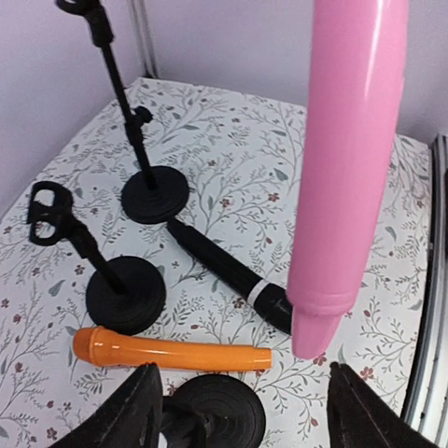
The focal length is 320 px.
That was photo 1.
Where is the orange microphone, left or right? left
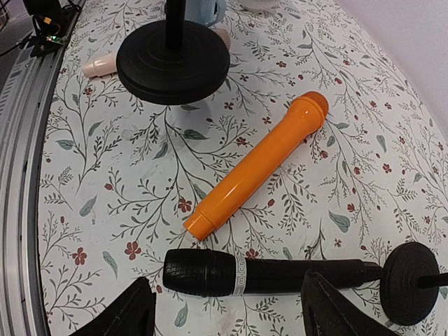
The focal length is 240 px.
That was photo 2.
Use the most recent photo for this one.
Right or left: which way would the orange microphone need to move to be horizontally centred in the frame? left
